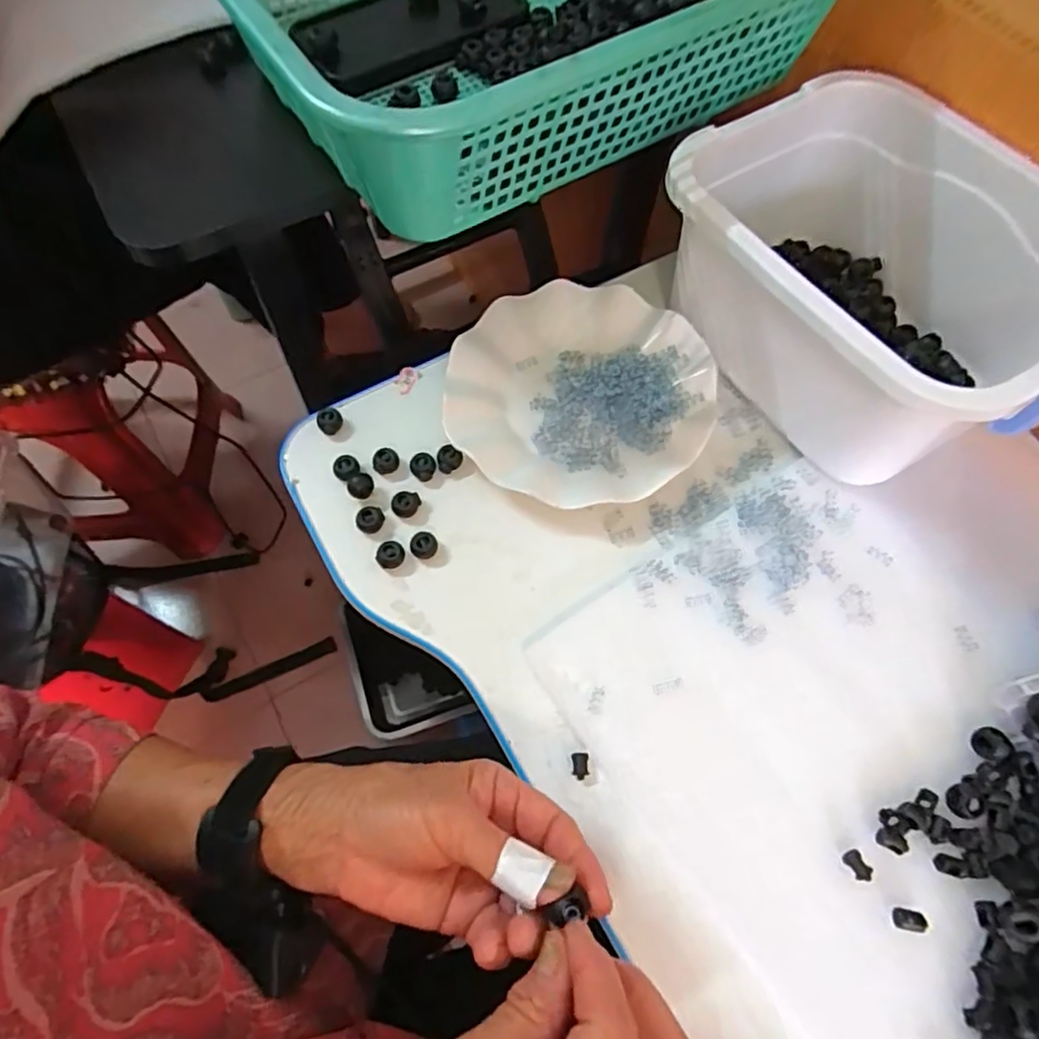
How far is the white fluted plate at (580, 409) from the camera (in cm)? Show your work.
Endpoints: (442, 395), (716, 395)
True span ≈ 19.8 cm
Apparent span = 716 - 442 = 274 px
Focal length ≈ 630 px
Depth = focal length × true span / apparent span = 630 × 19.8 / 274 = 45.5 cm
